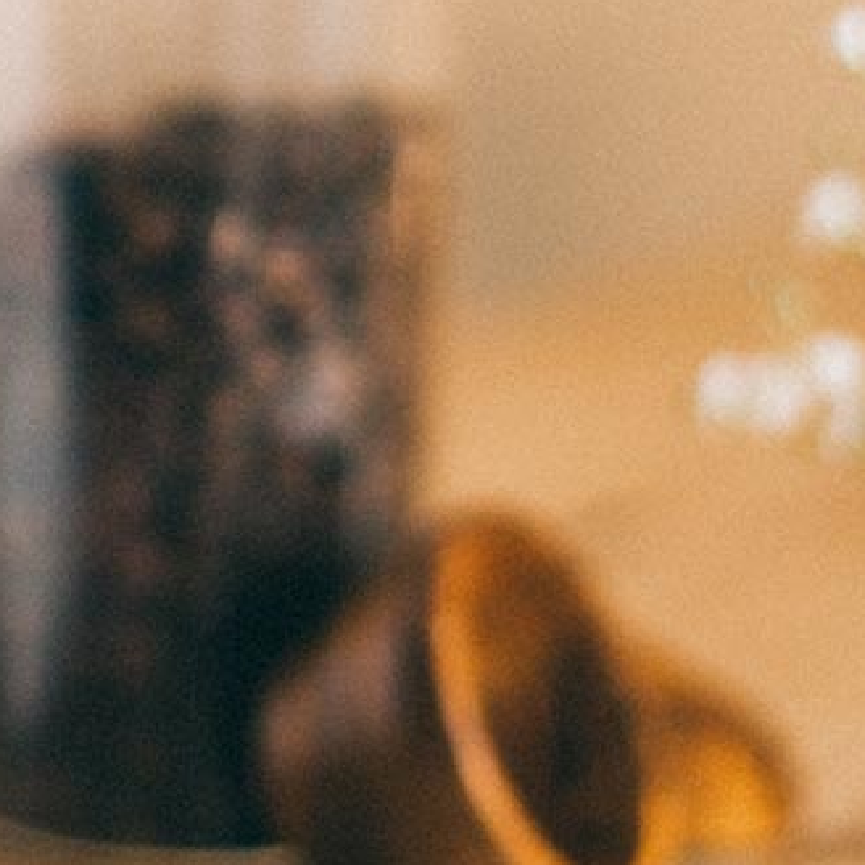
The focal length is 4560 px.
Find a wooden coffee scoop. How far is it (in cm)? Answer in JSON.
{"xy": [505, 747], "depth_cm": 71.5}
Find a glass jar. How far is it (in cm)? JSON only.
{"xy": [178, 275], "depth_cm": 74.0}
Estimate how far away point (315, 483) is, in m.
0.744
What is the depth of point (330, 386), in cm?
74.7
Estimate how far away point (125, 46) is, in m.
0.774
